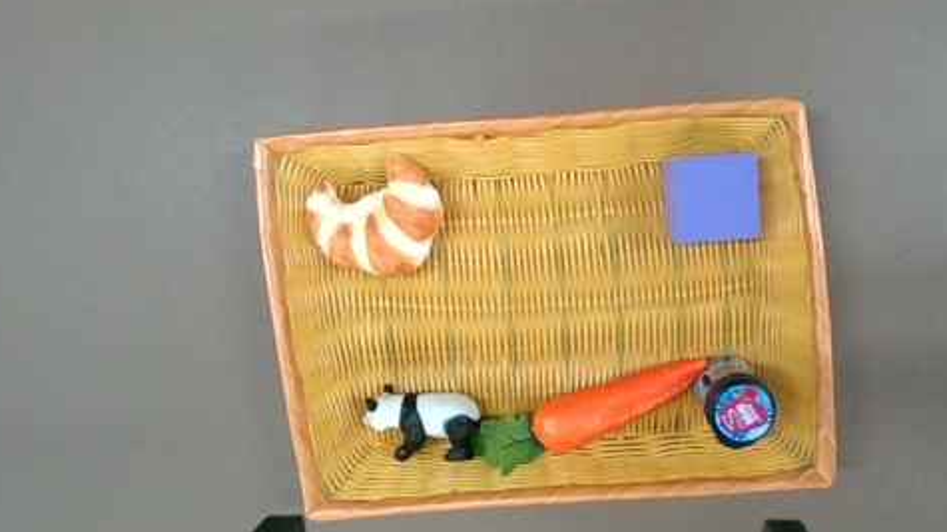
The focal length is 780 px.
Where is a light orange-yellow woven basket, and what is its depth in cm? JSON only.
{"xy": [557, 289], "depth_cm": 61.7}
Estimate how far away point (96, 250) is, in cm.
62.1
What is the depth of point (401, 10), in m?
0.603
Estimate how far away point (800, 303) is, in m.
0.568
